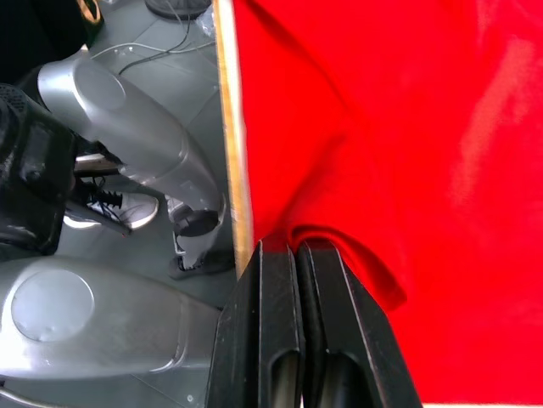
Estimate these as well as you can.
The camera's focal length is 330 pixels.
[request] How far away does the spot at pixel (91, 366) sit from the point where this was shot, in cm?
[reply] About 26.5 cm.
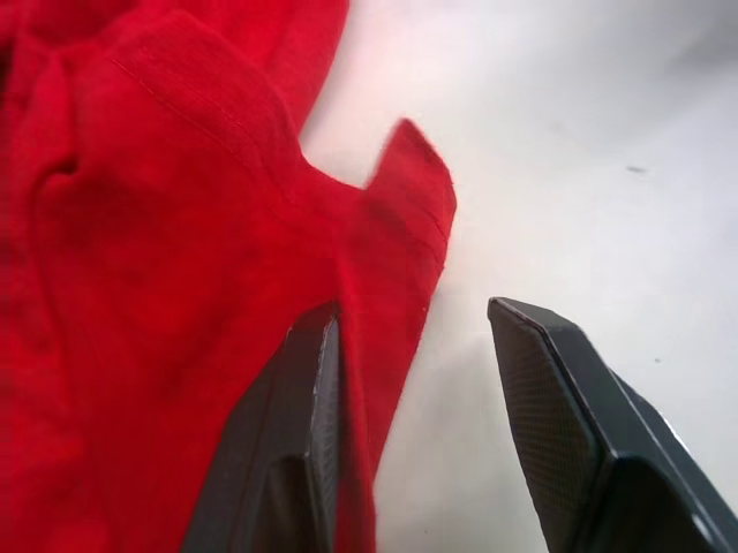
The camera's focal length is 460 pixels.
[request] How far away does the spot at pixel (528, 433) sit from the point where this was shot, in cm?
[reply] About 7.9 cm.
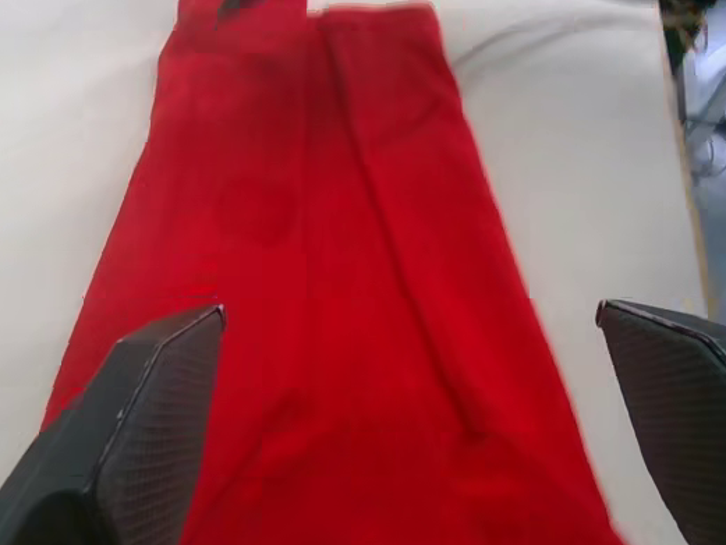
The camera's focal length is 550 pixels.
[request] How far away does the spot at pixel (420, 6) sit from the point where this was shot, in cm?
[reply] About 35.8 cm.
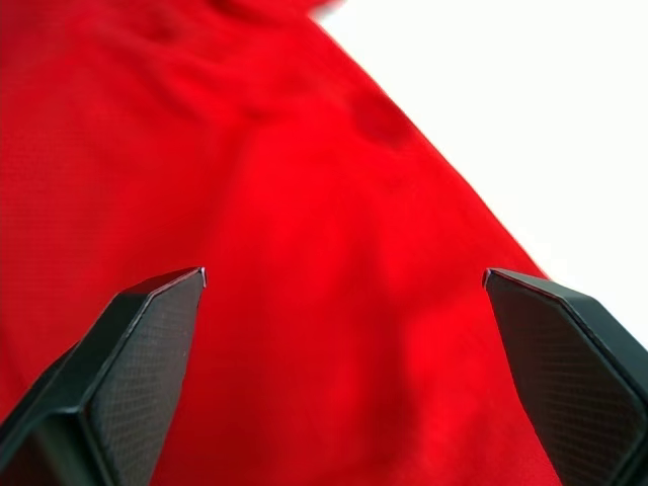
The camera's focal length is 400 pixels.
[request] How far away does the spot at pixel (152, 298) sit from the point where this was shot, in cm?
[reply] About 7.2 cm.
